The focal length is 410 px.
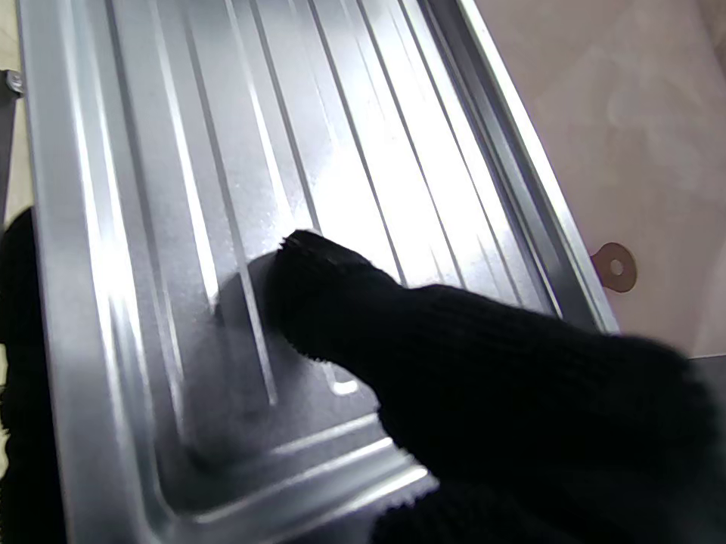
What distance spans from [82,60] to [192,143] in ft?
0.11

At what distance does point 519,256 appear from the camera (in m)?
0.19

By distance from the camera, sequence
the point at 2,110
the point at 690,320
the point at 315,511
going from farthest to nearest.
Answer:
the point at 690,320 → the point at 2,110 → the point at 315,511

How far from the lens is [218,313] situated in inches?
4.03

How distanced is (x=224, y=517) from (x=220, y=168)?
0.09 metres

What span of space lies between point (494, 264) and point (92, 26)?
162mm

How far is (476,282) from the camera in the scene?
170 millimetres

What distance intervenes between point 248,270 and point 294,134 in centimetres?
5.5

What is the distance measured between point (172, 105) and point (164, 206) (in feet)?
0.11

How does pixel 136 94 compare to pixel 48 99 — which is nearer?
pixel 48 99

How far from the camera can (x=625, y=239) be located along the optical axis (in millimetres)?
564

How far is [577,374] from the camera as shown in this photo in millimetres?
60

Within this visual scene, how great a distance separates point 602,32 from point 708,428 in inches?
28.20

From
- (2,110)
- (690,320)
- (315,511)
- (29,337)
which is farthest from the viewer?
(690,320)

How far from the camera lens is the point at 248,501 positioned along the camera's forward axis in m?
0.09

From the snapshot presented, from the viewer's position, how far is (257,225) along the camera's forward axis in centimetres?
11.8

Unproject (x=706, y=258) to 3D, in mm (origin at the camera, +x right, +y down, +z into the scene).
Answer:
(401, -16, 547)

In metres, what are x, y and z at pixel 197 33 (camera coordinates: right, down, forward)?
(-0.053, -0.078, 0.127)

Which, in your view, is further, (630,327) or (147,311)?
(630,327)

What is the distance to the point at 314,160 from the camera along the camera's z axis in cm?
14.2

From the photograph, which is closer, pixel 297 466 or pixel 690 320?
pixel 297 466

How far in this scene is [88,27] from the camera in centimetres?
10.1

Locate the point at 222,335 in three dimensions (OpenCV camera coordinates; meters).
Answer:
(-0.036, 0.016, 0.102)
